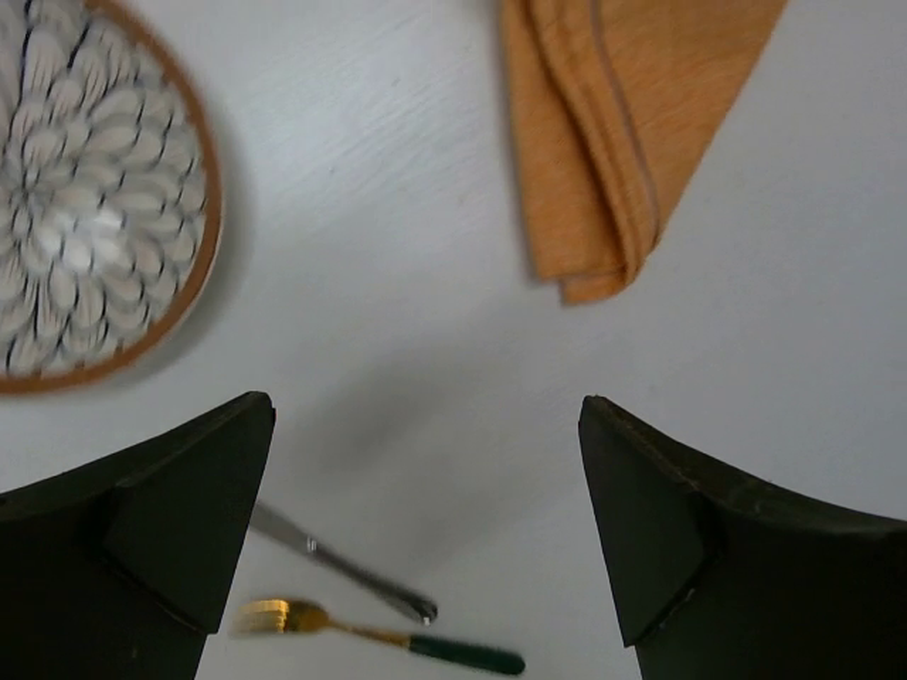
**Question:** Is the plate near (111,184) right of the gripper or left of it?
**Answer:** Left.

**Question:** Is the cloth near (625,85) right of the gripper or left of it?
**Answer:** Right.

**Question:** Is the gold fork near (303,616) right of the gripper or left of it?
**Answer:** Left.

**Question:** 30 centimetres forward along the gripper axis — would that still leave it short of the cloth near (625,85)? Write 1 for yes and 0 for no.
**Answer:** 0

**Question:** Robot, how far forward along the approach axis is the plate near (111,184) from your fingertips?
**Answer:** 6.3 inches.

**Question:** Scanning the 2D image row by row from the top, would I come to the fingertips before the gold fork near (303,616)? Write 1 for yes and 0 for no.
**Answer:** 1.

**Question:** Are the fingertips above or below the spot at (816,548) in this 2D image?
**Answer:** Above.

